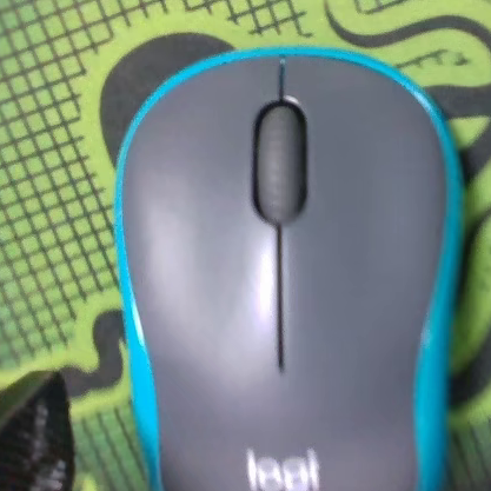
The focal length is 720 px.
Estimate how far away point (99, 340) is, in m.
0.144
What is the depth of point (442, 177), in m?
0.119
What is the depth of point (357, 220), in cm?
11.4
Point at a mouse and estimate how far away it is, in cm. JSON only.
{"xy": [289, 187], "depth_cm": 11.4}
